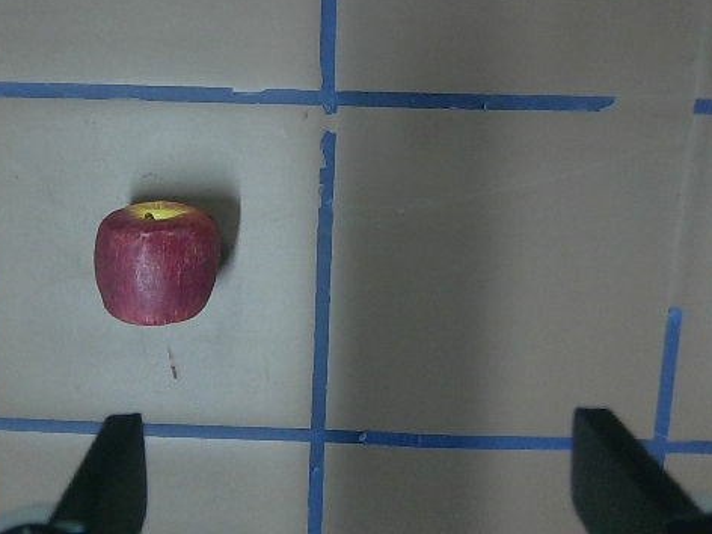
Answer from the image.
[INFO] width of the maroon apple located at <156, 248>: 7.4 cm
